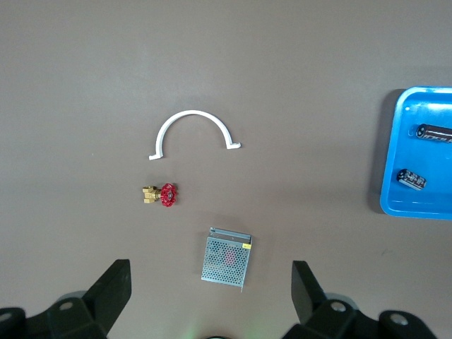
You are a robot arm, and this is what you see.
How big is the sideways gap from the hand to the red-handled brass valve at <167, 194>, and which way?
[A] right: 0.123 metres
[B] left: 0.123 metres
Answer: [B]
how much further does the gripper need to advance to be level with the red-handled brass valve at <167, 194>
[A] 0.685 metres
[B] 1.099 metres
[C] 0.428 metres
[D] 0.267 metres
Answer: [C]
